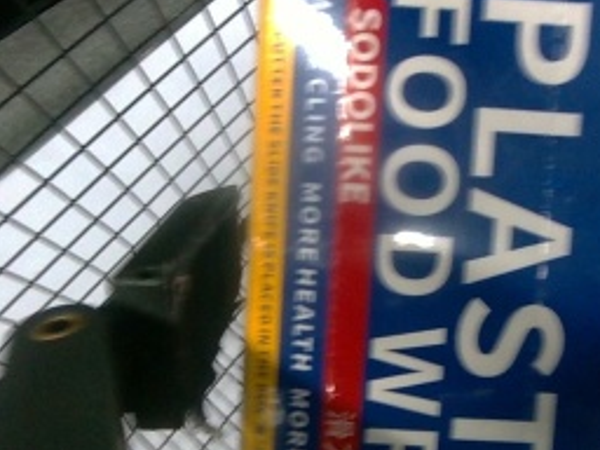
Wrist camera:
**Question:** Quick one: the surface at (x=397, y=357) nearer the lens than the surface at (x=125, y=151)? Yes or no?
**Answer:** Yes.

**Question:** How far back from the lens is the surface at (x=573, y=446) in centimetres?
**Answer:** 5.7 cm.

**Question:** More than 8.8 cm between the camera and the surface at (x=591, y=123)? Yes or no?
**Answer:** No.

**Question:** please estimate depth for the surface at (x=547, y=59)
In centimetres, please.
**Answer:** 5.2 cm.

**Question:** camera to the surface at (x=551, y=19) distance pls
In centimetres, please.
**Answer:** 5.2 cm.

